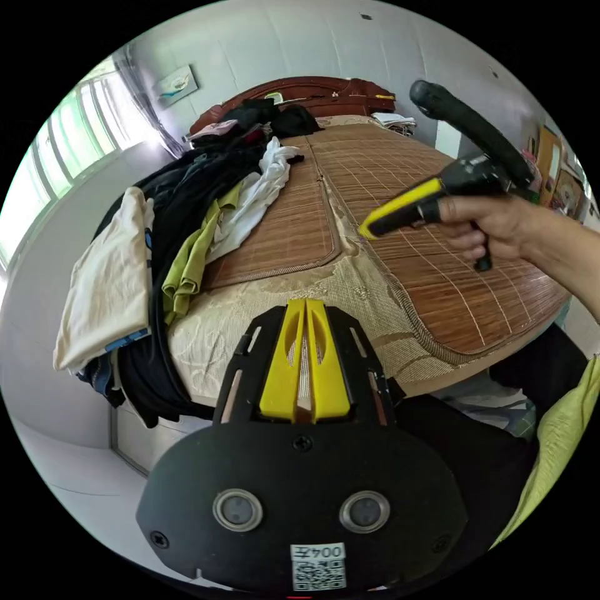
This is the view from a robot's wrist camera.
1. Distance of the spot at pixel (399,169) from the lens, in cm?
roughly 44.6 cm
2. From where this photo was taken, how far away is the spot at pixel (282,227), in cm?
roughly 36.3 cm
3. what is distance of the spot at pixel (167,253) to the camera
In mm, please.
roughly 296 mm
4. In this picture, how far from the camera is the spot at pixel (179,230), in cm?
roughly 31.5 cm
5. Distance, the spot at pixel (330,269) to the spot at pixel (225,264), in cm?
roughly 21.2 cm
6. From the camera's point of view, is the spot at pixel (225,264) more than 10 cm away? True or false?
true
